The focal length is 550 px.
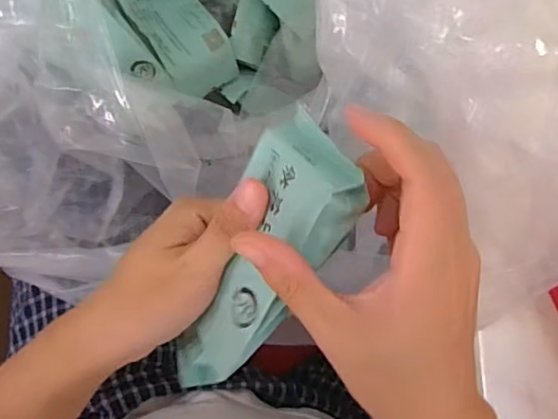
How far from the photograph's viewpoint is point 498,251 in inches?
13.34

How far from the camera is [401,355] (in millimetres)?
214

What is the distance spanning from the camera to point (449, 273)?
8.13 inches

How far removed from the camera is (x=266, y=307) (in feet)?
0.797

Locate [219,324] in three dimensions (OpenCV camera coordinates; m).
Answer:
(-0.029, 0.055, 0.262)

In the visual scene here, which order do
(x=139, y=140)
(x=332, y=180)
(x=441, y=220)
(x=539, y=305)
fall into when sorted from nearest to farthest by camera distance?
(x=441, y=220), (x=332, y=180), (x=539, y=305), (x=139, y=140)

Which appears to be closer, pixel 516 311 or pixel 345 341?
pixel 345 341

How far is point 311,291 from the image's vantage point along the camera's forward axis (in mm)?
219

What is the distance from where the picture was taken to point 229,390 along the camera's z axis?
1.502ft

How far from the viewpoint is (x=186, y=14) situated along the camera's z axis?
16.58 inches

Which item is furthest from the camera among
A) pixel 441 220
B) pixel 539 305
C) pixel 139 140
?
pixel 139 140

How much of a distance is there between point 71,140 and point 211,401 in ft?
0.758

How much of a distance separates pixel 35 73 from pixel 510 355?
1.190ft

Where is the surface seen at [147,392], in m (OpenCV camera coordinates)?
(-0.106, 0.147, 0.439)

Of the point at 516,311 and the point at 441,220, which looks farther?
the point at 516,311

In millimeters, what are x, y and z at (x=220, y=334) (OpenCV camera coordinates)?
(-28, 59, 260)

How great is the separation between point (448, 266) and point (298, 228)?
6.2 centimetres

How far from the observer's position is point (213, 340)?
0.263 metres

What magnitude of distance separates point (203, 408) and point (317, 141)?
28.2cm

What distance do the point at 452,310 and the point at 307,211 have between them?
6.9 cm

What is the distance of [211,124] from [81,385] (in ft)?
0.647

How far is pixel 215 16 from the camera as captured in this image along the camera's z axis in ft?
1.451

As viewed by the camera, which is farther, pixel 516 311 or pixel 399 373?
pixel 516 311
